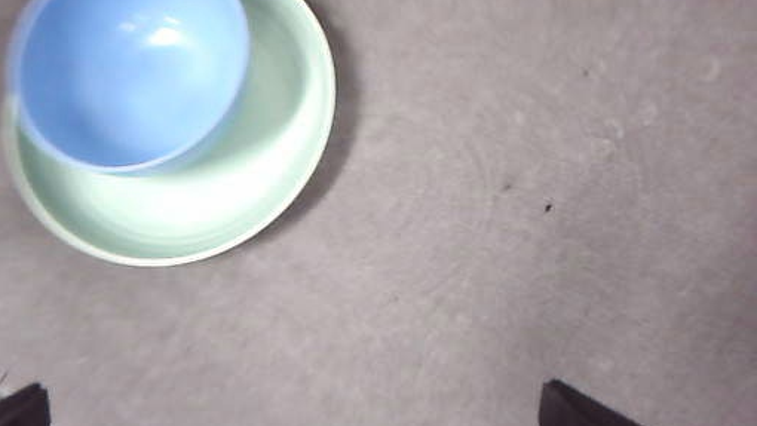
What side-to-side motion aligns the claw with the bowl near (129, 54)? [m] Left: 0.102 m
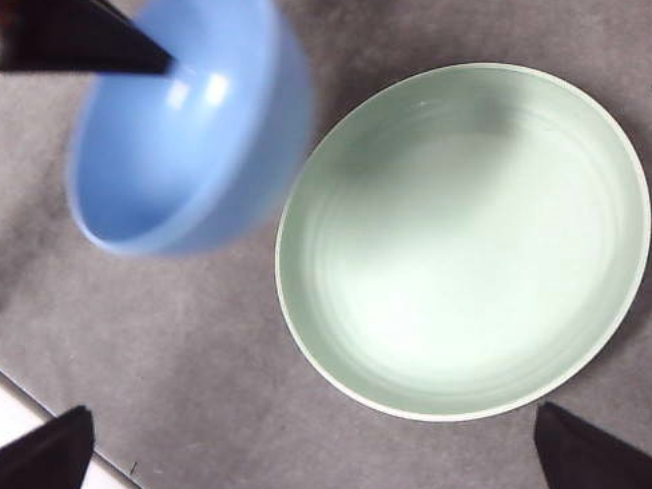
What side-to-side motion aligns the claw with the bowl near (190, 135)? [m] Left: 0.075 m
